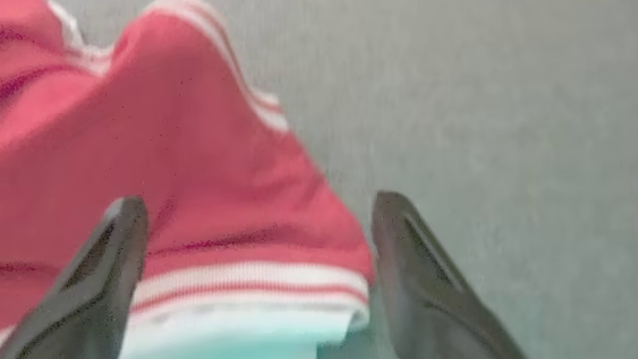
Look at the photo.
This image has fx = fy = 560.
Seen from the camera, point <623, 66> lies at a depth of 0.242 meters.
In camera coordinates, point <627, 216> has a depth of 0.197 meters.
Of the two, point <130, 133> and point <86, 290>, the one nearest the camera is point <86, 290>.
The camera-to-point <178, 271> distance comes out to 0.172 meters.
